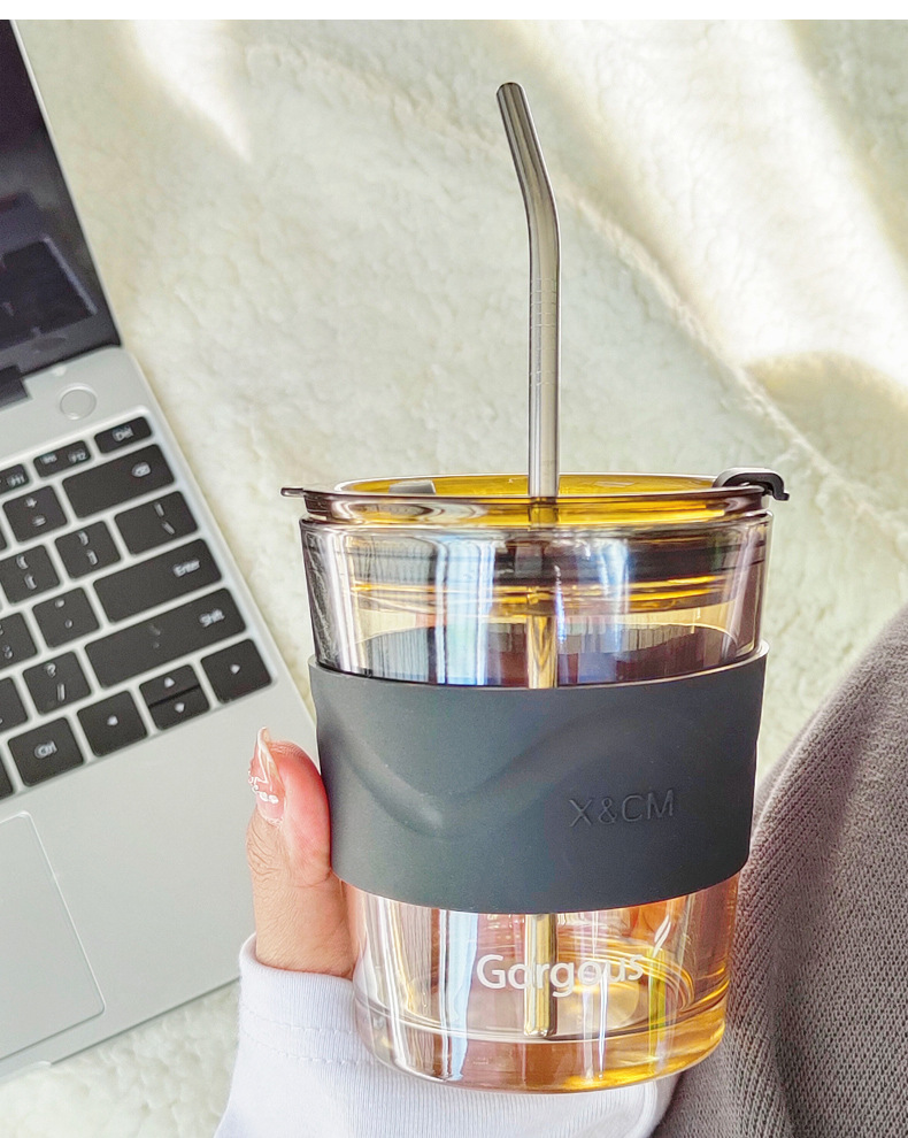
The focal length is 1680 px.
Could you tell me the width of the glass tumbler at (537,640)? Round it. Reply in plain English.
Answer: I'd put it at 8 cm.
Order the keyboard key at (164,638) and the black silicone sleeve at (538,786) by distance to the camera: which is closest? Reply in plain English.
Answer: The black silicone sleeve is nearer the lens.
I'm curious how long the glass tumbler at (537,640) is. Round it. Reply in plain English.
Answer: It's about 11 cm long.
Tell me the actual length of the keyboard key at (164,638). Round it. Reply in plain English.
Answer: That's around 4 cm.
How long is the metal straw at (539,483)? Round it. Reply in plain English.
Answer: I'd guess 18 cm.
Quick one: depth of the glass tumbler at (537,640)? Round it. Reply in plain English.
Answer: I'd estimate 31 cm.
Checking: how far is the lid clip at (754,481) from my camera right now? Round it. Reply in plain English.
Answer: 32 cm or so.
